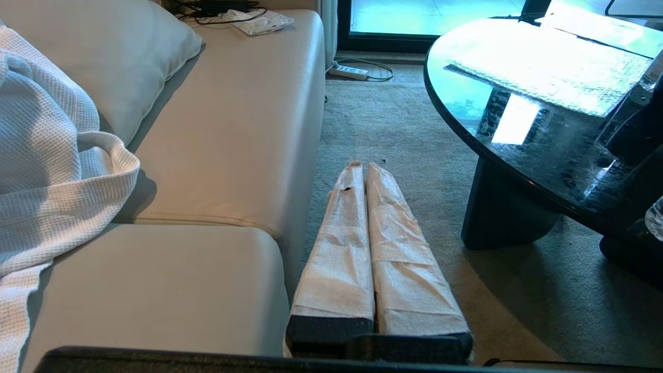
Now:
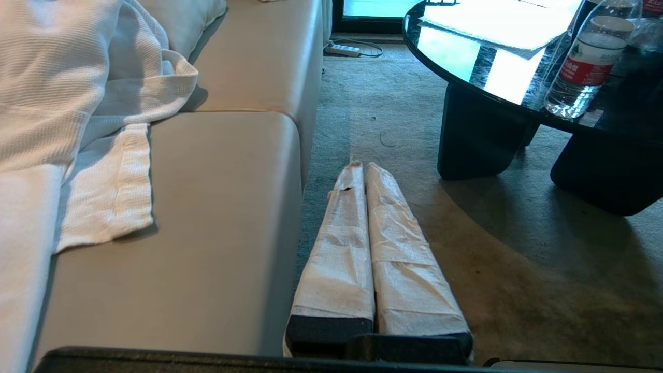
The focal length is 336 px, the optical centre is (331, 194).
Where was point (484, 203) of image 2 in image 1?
[519, 283]
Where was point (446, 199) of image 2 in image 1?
[472, 277]
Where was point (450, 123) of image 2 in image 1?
[482, 192]
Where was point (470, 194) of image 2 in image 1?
[502, 270]
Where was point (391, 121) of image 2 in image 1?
[404, 165]
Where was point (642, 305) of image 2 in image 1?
out of view
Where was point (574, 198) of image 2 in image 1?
[631, 277]
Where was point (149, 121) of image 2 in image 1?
[50, 258]
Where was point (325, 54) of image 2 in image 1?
[329, 78]
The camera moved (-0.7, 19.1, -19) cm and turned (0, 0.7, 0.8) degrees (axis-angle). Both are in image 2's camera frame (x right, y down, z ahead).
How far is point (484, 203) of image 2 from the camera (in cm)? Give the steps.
In image 1: (519, 283)
Lens distortion: small
Without the rotation = (519, 283) rotated by (0, -0.7, -0.8) degrees = (515, 280)
Disparity in y = 280 − 203 = 77 px
Pixels from centre = 280 − 194 = 86 px
Depth = (focal length × move down − pixels from centre × move ahead) / disparity = (336 × 19.1 − 86 × (-19)) / 77 = (6417.6 − (-1634)) / 77 = 8051.6 / 77 = 104.6 cm
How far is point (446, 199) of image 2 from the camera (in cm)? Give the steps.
In image 1: (472, 277)
Lens distortion: small
Without the rotation = (472, 277) rotated by (0, -0.7, -0.8) degrees = (468, 275)
Disparity in y = 275 − 199 = 76 px
Pixels from centre = 275 − 194 = 81 px
Depth = (focal length × move down − pixels from centre × move ahead) / disparity = (336 × 19.1 − 81 × (-19)) / 76 = (6417.6 − (-1539)) / 76 = 7956.6 / 76 = 104.7 cm
